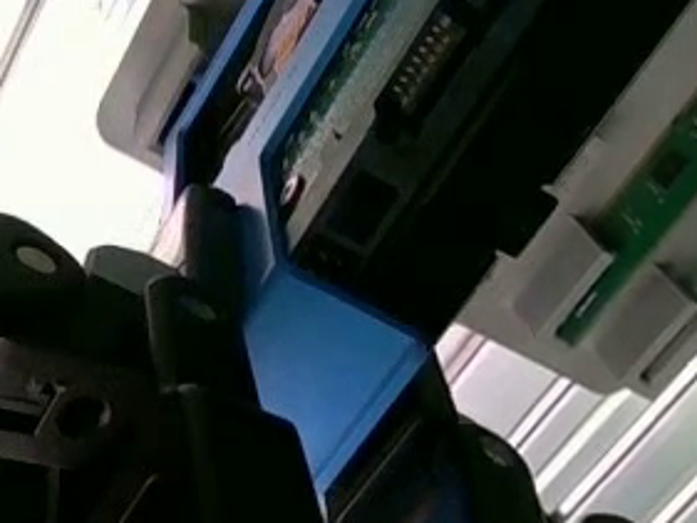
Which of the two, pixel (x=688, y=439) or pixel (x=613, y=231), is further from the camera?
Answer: pixel (x=688, y=439)
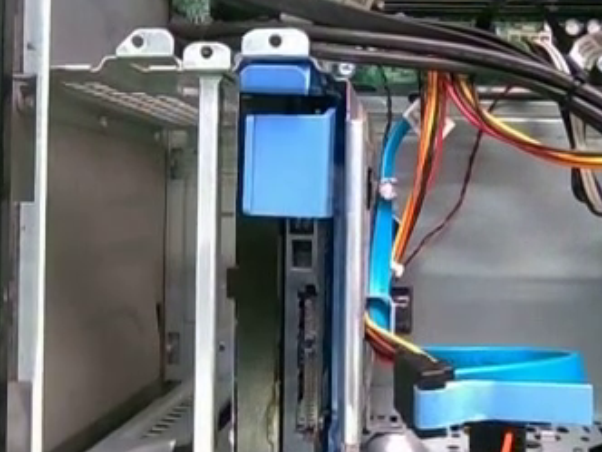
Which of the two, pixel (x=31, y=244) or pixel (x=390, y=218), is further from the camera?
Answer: pixel (x=390, y=218)
